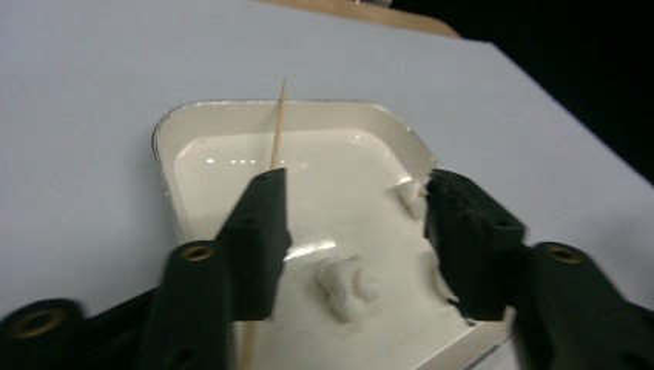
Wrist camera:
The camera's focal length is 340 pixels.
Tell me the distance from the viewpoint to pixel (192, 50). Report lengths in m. Around 0.215 metres.
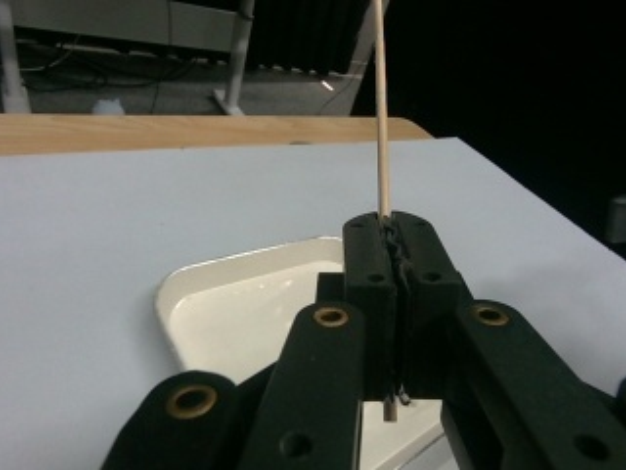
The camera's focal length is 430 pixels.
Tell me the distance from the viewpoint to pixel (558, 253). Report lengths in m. Around 0.422 metres.
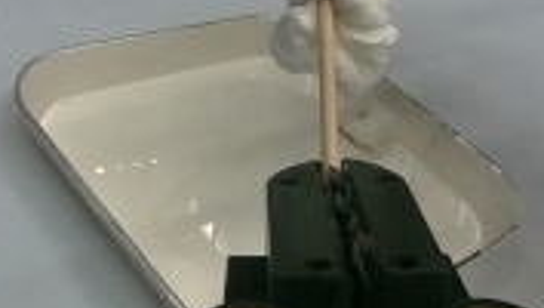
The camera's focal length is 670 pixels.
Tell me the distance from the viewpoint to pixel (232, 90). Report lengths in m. Around 0.289 metres.
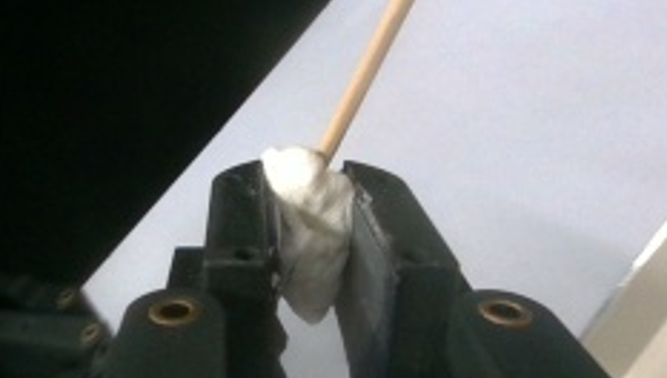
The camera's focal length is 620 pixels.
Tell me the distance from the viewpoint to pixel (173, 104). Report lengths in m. Around 0.804 metres.
